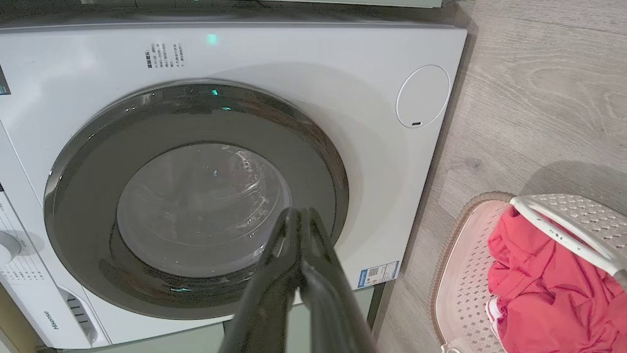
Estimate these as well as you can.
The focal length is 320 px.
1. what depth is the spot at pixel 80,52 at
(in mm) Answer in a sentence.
From the lens, the spot at pixel 80,52 is about 375mm away.
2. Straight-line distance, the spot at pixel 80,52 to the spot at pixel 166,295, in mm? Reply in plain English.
Straight-line distance, the spot at pixel 80,52 to the spot at pixel 166,295: 448mm.
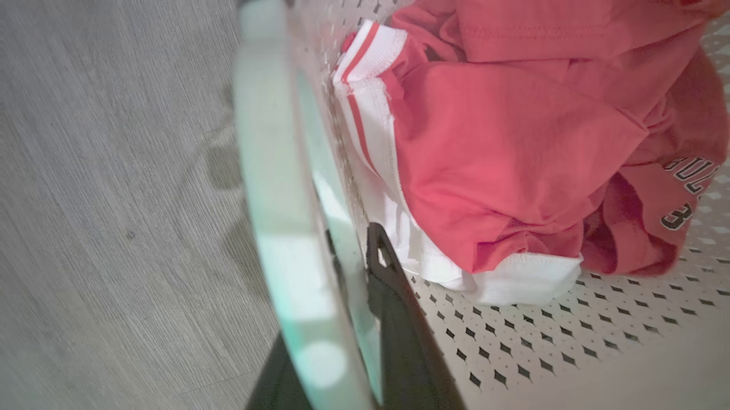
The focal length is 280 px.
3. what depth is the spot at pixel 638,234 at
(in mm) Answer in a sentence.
From the lens, the spot at pixel 638,234 is about 162mm away.
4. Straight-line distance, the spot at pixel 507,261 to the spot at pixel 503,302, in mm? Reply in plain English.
Straight-line distance, the spot at pixel 507,261 to the spot at pixel 503,302: 30mm.
